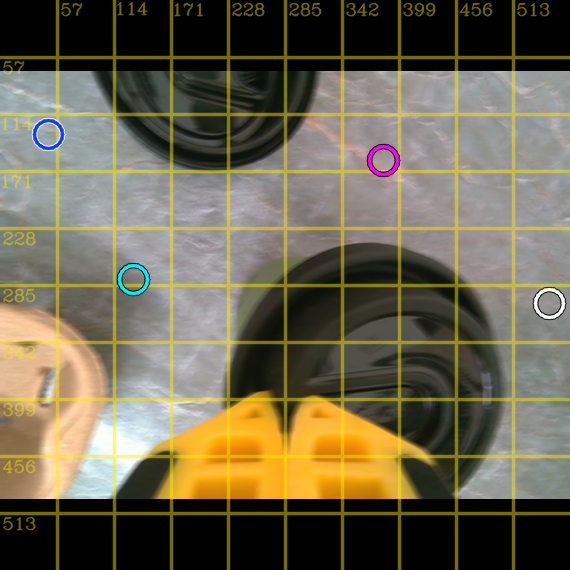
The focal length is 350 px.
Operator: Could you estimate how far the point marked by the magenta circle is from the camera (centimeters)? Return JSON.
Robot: {"result_cm": 20.8}
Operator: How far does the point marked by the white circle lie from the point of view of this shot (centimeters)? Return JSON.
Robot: {"result_cm": 25.7}
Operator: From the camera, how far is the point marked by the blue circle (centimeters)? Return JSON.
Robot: {"result_cm": 16.7}
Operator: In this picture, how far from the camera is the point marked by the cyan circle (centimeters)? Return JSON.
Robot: {"result_cm": 18.7}
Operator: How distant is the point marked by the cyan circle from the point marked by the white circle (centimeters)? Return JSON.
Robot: {"result_cm": 28.8}
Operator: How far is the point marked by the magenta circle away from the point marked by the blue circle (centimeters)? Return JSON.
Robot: {"result_cm": 17.8}
